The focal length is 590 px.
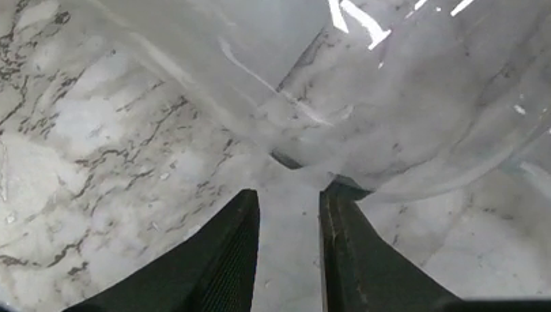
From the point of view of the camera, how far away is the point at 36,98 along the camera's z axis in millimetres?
183

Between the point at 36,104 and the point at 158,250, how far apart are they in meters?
0.058

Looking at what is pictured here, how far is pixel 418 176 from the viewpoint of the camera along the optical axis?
17.6 cm

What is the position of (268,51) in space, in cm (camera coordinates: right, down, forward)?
(-0.2, -3.1, 17.2)

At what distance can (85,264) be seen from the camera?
7.43 inches

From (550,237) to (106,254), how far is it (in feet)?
0.457

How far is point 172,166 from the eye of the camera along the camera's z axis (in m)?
0.184

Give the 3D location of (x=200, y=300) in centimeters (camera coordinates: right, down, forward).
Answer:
(-1.1, 2.1, 8.7)

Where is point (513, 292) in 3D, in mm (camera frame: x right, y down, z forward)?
(76, 43, 185)

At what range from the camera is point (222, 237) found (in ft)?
0.361

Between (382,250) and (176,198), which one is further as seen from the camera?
(176,198)

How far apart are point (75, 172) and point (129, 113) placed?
0.081ft

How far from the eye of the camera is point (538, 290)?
0.604 feet

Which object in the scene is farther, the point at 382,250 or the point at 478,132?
the point at 478,132

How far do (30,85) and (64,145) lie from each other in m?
0.021

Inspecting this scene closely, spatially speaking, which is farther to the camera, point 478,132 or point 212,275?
point 478,132

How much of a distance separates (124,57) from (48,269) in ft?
0.228

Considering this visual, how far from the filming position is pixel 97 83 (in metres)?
0.182

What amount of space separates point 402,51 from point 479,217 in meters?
0.058

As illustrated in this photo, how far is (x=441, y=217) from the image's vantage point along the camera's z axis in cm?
18.3

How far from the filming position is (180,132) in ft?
0.600
